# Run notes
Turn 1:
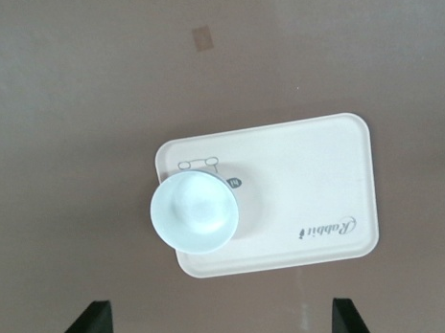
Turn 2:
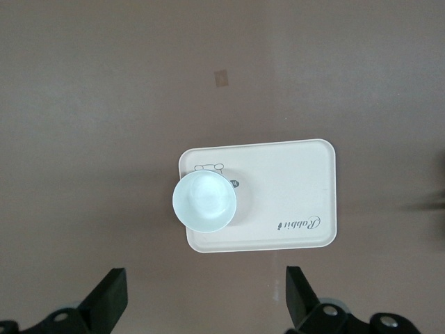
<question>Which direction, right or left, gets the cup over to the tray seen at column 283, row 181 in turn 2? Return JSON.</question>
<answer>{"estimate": "right"}</answer>
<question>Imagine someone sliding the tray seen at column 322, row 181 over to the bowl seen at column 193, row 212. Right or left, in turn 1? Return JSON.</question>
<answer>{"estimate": "left"}</answer>
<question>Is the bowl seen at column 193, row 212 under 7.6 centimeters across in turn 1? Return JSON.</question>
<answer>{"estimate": false}</answer>
